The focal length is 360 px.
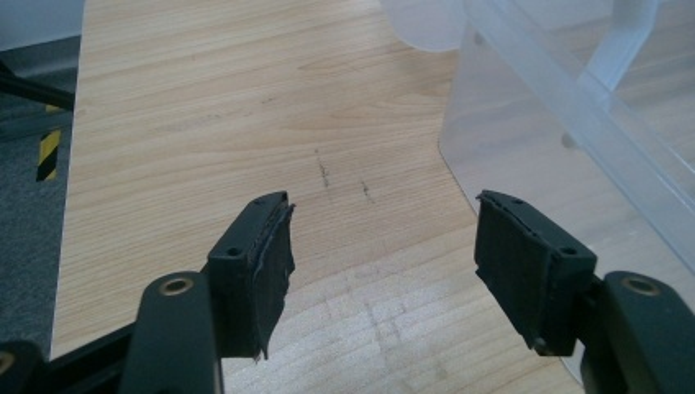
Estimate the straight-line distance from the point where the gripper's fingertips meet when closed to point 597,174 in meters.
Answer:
0.074

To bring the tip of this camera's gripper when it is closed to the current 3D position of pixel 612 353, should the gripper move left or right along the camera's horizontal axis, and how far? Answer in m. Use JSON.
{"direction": "right", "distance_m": 0.037}

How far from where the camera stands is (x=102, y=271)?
18.7cm

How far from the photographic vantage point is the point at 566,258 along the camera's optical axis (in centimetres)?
7.0

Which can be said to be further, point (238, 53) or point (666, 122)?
point (238, 53)

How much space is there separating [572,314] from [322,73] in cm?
23.3

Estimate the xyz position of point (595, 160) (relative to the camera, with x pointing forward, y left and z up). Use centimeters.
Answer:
(10.4, -7.3, 1.1)

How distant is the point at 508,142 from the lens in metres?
0.156

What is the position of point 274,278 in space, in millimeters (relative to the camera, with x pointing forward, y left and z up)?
(85, 18, -20)

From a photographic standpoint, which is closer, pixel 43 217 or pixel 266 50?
pixel 266 50

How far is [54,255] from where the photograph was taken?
2.789 feet

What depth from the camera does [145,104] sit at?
25.3 cm

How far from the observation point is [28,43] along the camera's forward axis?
45.38 inches

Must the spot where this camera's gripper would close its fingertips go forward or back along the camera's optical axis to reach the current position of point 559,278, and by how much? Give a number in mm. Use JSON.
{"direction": "back", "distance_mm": 42}

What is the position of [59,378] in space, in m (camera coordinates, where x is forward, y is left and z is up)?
(0.058, 0.047, -0.030)

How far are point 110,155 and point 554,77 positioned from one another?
24.9cm

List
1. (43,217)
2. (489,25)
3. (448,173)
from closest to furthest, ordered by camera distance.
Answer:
(489,25)
(448,173)
(43,217)

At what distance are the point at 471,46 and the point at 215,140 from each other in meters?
0.163

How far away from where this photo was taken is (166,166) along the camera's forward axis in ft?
0.730

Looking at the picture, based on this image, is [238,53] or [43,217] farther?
[43,217]

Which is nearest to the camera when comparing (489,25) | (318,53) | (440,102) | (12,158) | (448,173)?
(489,25)

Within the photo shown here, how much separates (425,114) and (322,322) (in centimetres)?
15.0

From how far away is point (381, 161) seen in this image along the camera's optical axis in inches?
8.66

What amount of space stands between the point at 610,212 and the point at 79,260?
0.803 ft

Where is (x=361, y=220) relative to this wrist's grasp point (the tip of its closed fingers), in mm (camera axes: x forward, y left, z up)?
(85, 2, -6)

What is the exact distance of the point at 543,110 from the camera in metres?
0.131

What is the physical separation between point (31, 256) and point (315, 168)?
3.242 ft
